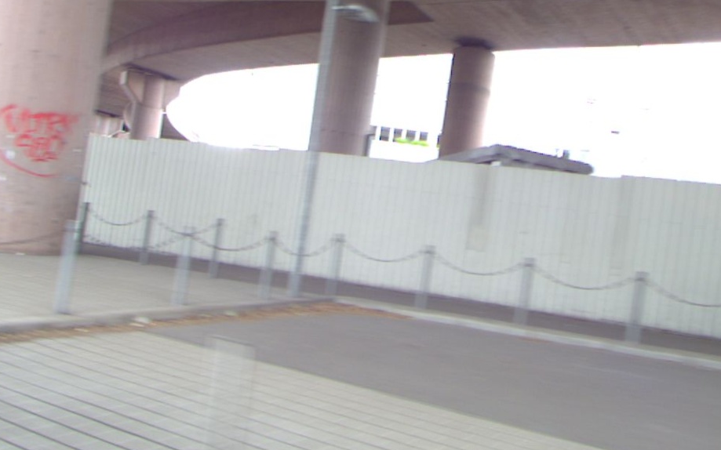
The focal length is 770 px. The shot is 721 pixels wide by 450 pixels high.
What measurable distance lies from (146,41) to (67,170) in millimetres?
40084

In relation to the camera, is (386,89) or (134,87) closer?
(134,87)

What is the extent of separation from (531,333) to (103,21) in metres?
9.10

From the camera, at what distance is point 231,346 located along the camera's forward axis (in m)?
7.85

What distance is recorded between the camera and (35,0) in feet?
42.8

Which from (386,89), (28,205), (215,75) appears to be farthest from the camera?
(386,89)

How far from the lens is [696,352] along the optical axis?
1062 cm

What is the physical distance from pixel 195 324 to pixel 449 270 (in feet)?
22.9

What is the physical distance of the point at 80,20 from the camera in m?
13.4

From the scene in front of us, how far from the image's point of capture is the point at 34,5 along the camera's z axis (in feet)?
42.7

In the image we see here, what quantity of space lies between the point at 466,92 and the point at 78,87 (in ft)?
68.4

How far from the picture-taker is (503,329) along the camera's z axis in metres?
10.4

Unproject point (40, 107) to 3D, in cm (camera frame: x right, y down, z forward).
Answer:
(-522, -184, 1310)

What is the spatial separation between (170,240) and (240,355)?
36.2 feet

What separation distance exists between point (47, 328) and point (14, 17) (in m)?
7.52

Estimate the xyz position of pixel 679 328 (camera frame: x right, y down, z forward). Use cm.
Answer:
(543, 169, 1282)

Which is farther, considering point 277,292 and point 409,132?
point 409,132

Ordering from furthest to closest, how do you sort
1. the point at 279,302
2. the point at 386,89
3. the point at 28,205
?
the point at 386,89, the point at 28,205, the point at 279,302

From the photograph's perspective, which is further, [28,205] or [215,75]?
[215,75]

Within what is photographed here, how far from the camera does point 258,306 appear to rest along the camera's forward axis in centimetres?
1008

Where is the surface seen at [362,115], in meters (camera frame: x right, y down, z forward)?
(0.07, -3.28, 24.27)

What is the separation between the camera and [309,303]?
10971 mm

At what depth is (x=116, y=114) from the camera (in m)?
80.6
